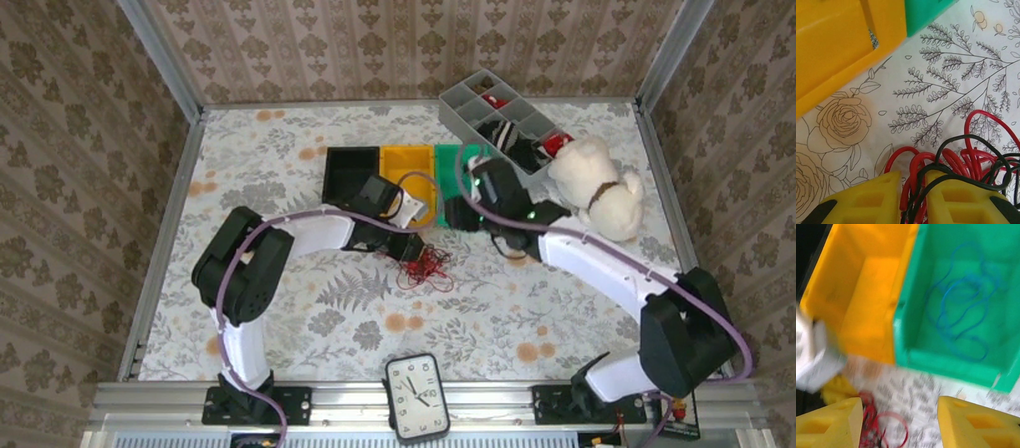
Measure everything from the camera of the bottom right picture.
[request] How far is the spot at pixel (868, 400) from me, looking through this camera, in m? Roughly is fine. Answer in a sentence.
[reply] The z-distance from the camera to the spot at pixel (868, 400) is 0.24 m.
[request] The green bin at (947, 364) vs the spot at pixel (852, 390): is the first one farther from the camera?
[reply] No.
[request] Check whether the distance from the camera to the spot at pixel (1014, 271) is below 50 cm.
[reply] Yes.
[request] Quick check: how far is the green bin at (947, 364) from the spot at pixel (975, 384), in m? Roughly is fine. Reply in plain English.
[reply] Straight-line distance, the green bin at (947, 364) to the spot at pixel (975, 384): 0.03 m.
